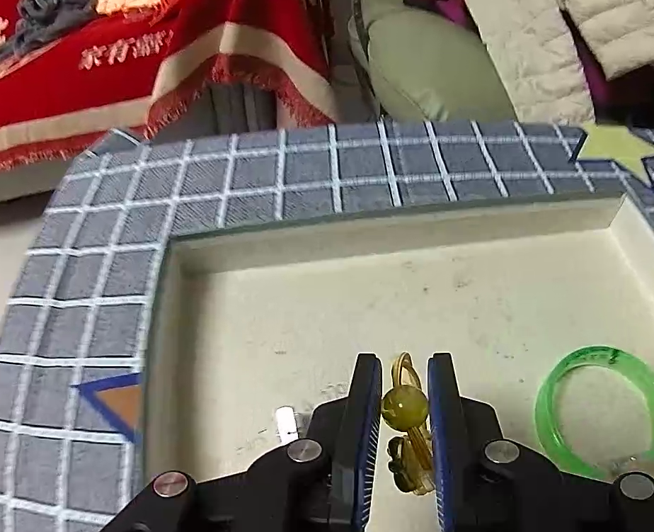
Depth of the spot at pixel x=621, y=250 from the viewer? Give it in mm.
Roughly 247 mm.

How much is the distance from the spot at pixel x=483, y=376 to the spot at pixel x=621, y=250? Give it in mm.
approx 145 mm

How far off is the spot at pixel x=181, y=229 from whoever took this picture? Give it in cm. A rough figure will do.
It's 28 cm away.

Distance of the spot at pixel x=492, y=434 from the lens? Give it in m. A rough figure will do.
Roughly 0.08 m from the viewpoint.

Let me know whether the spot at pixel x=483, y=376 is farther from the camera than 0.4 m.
No

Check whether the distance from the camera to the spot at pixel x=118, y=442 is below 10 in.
Yes

